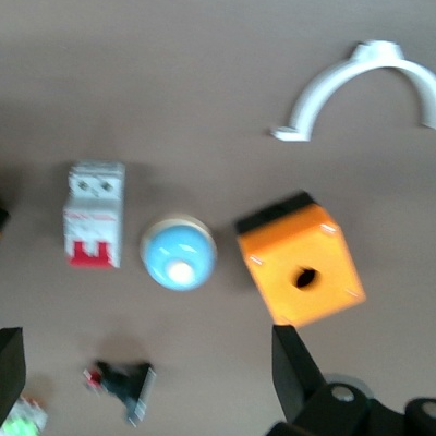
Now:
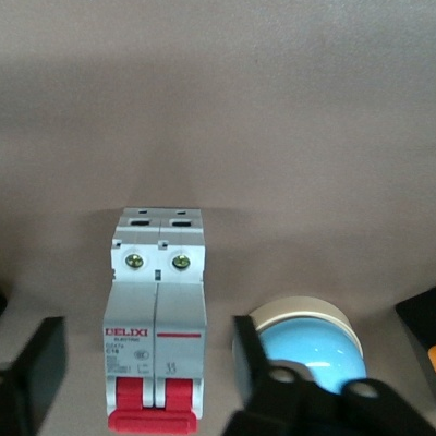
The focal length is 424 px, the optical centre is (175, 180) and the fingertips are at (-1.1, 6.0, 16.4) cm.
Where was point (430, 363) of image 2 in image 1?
[237, 242]
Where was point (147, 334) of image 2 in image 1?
[88, 218]
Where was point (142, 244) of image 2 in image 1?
[86, 176]
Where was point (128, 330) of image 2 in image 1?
[77, 215]
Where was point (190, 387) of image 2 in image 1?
[110, 246]
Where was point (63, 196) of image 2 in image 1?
[44, 152]
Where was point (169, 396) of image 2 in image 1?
[99, 250]
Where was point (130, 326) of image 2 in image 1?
[78, 213]
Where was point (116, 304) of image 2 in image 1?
[72, 204]
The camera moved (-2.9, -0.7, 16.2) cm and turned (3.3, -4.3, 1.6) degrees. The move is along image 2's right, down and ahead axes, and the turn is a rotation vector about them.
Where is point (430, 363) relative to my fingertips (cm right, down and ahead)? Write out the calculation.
Match in image 1: (237, 242)
Lens distortion: small
With the camera's turn undone = (237, 242) rotated by (-3.3, 4.3, -1.6) degrees = (273, 266)
Parallax in x = 273 − 430 = -157 px
Pixels from centre = 273 − 175 = 98 px
Depth = (focal length × move right − pixels from centre × move ahead) / parallax = (424 × (-2.9) − 98 × 16.2) / (-157) = (-1229.6 − 1587.6) / (-157) = -2817.2 / (-157) = 17.9 cm
Right of the camera = (x − centre x) × depth / focal length = (430 − 175) × 17.9 / 424 = 10.8 cm
Down from the camera = (y − centre y) × depth / focal length = (363 − 180) × 17.9 / 424 = 7.7 cm
Offset = (right, down, depth) − fingertips = (10.8, 7.7, 17.9) − (-1.1, 6.0, 16.4) = (11.9, 1.7, 1.5) cm
Is that point where the fingertips would close? no
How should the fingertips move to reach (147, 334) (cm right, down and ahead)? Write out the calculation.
Match in image 1: (88, 218)
Lens distortion: small
With the camera's turn undone = (88, 218) rotated by (-3.3, 4.3, -1.6) degrees = (122, 244)
Parallax in y = 244 − 334 = -90 px
Pixels from centre = 244 − 180 = 64 px
Depth = (focal length × move down − pixels from centre × move ahead) / parallax = (424 × (-0.7) − 64 × 16.2) / (-90) = (-296.8 − 1036.8) / (-90) = -1333.6 / (-90) = 14.8 cm
Right of the camera = (x − centre x) × depth / focal length = (147 − 175) × 14.8 / 424 = -1.0 cm
Down from the camera = (y − centre y) × depth / focal length = (334 − 180) × 14.8 / 424 = 5.4 cm
Offset = (right, down, depth) − fingertips = (-1.0, 5.4, 14.8) − (-1.1, 6.0, 16.4) = (0.1, -0.6, -1.6) cm
Is that point where the fingertips would close? yes
